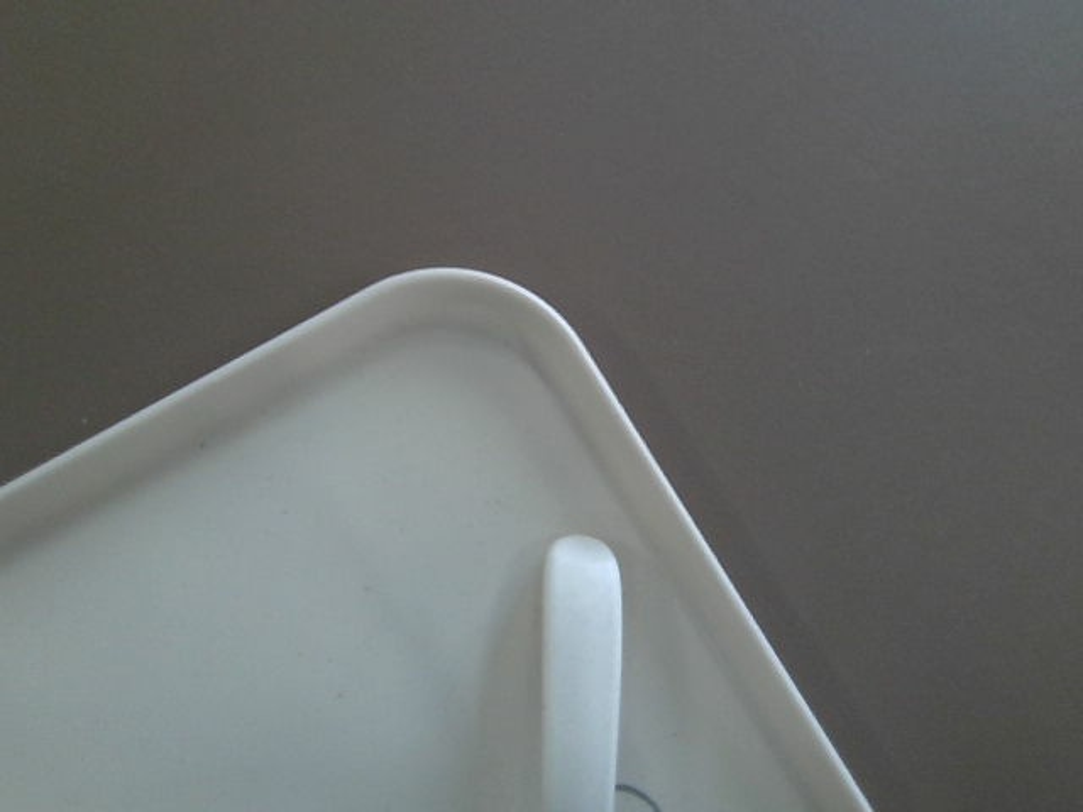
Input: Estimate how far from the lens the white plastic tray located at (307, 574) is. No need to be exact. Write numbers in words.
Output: seven inches
